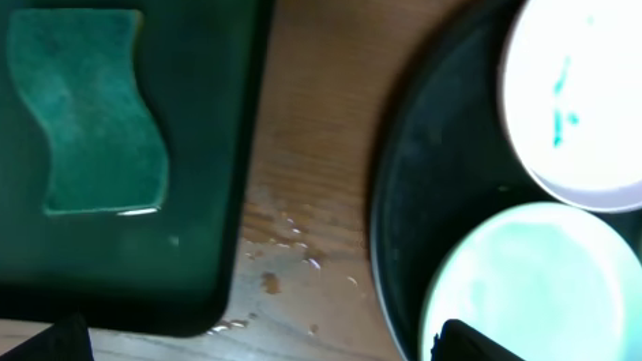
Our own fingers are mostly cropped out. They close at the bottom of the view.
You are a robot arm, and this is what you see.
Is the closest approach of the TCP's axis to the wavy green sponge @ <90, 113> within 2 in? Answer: Nope.
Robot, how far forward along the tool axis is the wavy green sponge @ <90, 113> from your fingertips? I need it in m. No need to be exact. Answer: Close to 0.17 m.
